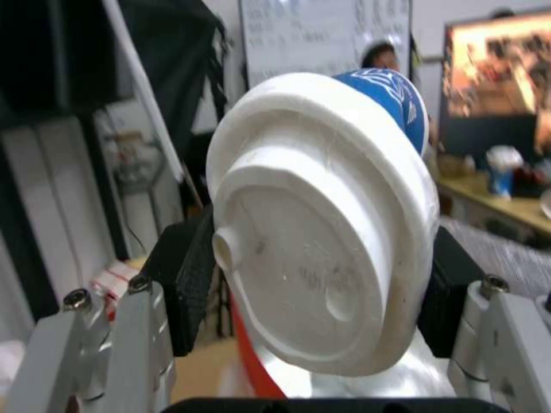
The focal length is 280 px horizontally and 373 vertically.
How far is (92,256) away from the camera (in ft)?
2.529

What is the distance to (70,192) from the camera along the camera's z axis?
701 mm

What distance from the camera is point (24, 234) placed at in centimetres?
56.6

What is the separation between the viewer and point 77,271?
0.713 metres

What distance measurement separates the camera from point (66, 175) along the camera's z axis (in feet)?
2.266

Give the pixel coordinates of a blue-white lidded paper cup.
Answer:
(321, 230)

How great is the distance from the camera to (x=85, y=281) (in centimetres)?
74.0

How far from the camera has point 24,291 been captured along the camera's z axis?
56.8 cm

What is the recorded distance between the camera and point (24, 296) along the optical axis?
0.572m
